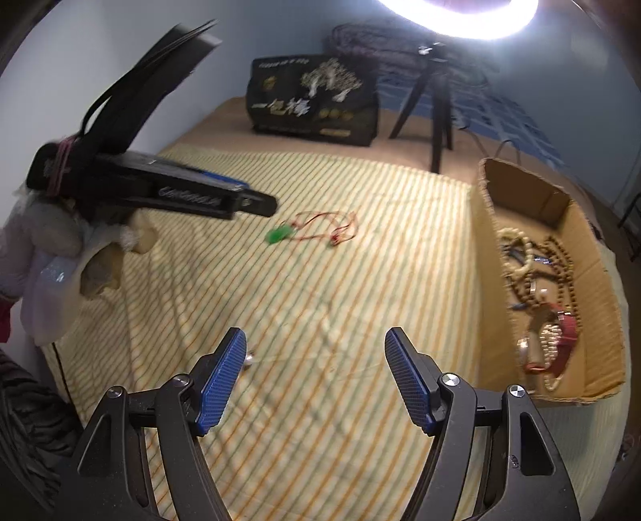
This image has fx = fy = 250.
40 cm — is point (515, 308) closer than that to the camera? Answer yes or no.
yes
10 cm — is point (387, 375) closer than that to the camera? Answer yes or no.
no
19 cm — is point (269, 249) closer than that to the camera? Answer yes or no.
no
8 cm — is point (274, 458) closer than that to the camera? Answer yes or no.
no
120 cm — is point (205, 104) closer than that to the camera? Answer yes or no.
yes
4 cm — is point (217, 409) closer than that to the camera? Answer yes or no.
no
